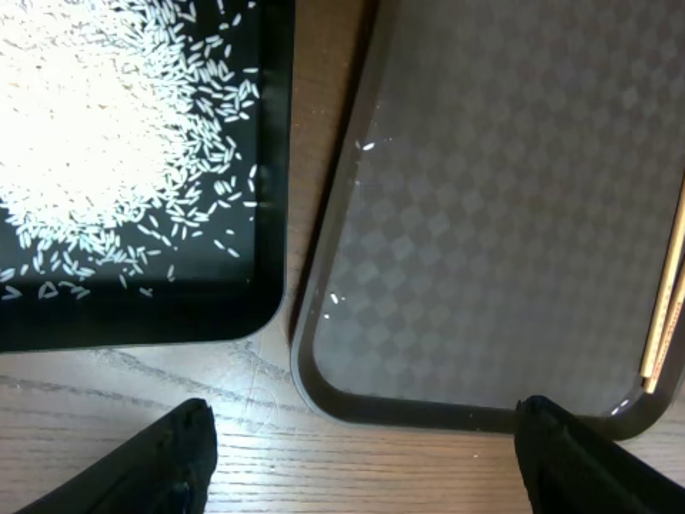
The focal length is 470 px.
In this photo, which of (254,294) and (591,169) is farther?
(591,169)

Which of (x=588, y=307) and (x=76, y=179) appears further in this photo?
(x=588, y=307)

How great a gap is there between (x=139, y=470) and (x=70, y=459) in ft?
0.736

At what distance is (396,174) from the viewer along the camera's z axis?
0.840ft

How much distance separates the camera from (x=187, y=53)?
21.5cm

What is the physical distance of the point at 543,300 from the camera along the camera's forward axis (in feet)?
0.991

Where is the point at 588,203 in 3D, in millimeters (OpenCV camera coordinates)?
(161, -35, 294)

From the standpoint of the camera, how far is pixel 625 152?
29.3 centimetres

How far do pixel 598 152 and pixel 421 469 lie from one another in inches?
9.36

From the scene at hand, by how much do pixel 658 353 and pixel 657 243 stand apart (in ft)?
0.279

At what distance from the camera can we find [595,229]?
0.985ft

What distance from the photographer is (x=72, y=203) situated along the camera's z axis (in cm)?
21.7

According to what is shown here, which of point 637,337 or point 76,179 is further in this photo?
point 637,337

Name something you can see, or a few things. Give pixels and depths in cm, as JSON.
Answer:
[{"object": "black tray", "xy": [87, 321], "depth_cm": 21.7}]

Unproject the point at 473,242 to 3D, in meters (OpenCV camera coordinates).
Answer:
(0.079, -0.009, 0.278)

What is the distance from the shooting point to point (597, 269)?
1.011 ft

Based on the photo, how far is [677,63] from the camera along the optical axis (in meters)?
0.288
